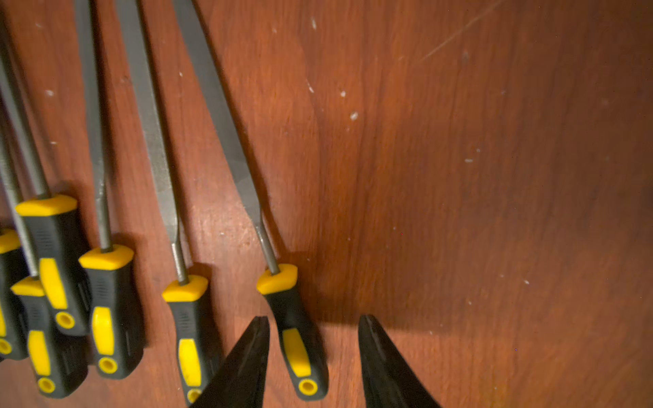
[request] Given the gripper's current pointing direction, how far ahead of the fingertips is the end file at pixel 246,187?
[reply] About 0.018 m.
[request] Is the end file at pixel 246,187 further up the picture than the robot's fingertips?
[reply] Yes.
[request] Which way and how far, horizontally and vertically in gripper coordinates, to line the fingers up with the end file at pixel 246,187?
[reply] Go 0.028 m left and 0.053 m up.
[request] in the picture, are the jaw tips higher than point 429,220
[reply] No.
